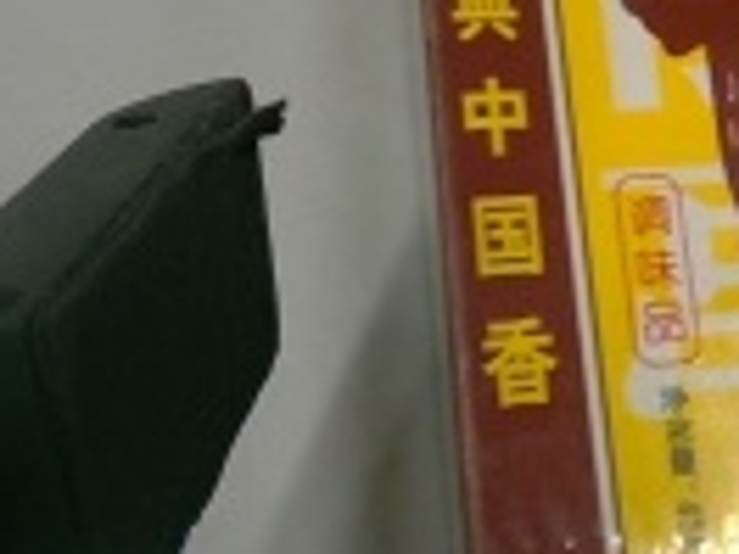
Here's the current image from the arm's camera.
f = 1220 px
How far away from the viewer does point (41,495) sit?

7.6 centimetres

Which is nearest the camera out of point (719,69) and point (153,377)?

point (153,377)

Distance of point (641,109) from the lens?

10.6 centimetres

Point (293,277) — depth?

12.6 centimetres

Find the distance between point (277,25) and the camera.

13.4 centimetres

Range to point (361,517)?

11.9 centimetres

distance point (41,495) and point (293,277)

5.3 centimetres

